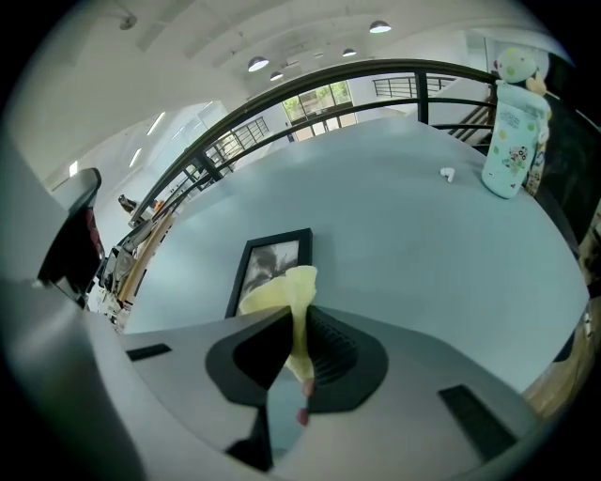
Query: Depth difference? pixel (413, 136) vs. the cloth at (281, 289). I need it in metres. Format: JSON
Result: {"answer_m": 0.178}
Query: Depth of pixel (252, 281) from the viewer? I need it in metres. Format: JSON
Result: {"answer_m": 0.196}
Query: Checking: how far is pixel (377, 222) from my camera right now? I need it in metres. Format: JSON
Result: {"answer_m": 0.187}
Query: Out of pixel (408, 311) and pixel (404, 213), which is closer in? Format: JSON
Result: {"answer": "pixel (408, 311)"}
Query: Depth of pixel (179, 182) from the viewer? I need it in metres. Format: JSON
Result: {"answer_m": 4.236}
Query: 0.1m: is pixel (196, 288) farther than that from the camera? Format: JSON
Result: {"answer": true}
